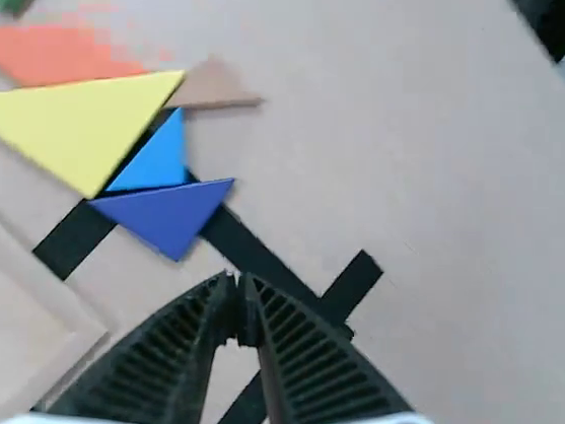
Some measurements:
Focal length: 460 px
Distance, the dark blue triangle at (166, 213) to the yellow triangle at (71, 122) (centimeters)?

about 5.6 cm

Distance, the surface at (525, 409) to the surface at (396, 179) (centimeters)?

about 15.9 cm

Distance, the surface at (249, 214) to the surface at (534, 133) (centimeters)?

about 17.2 cm

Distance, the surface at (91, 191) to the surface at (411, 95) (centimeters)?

about 16.8 cm

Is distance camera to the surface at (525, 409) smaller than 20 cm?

no

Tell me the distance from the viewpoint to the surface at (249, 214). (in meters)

about 0.226 m

